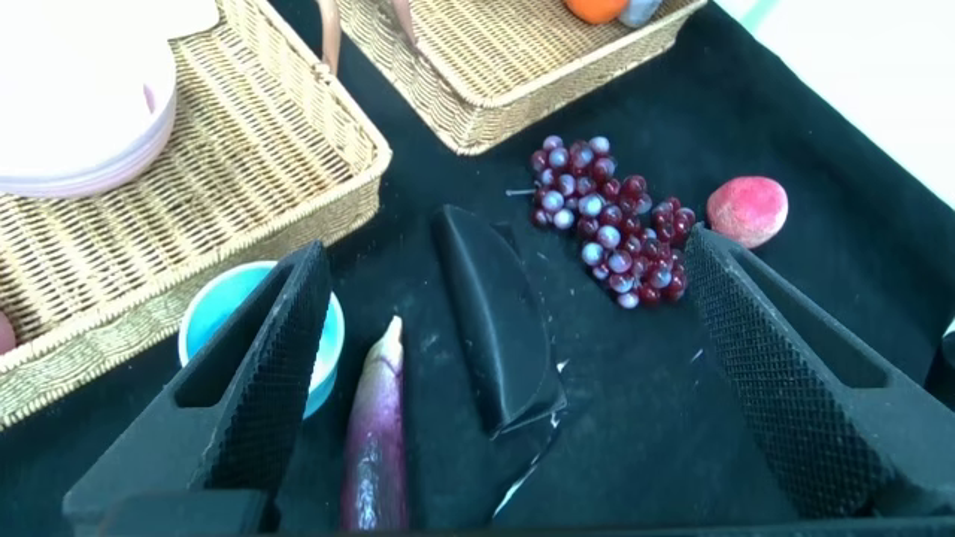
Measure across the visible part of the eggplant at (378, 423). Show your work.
Physical size ≈ 3.3 cm
Edges: (348, 424), (402, 423)
Apparent size = √((402 − 348)² + (424 − 423)²) = 54 px
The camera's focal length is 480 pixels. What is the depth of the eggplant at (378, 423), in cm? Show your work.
Depth = focal length × physical size / apparent size = 480 × 3.3 / 54 = 29.3 cm
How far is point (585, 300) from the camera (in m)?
0.42
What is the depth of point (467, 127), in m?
0.42
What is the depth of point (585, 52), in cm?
56.2
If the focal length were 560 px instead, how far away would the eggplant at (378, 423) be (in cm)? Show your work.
Depth = focal length × physical size / apparent size = 560 × 3.3 / 54 = 34.2 cm
